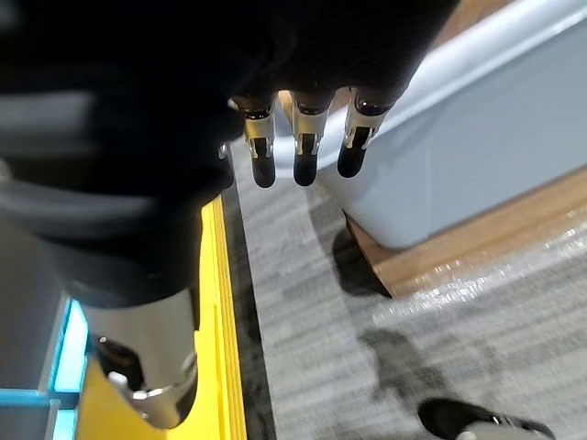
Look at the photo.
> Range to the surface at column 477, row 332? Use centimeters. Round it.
48 cm.
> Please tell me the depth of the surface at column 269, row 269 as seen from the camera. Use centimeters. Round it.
78 cm.
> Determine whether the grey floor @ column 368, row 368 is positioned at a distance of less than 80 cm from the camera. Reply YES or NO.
YES.
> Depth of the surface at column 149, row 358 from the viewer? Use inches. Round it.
3 in.
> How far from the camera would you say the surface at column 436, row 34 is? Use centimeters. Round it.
6 cm.
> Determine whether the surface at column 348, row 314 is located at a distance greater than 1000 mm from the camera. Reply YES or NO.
NO.
